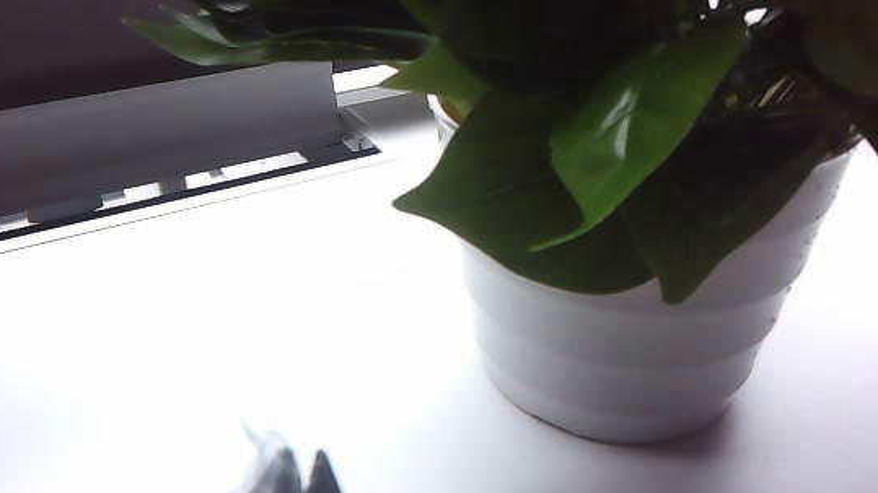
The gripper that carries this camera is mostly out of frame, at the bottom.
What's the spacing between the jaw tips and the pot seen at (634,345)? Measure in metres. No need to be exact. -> Close to 0.21 metres.
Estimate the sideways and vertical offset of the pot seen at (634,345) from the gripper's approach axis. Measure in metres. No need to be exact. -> It's 0.11 metres right and 0.11 metres down.
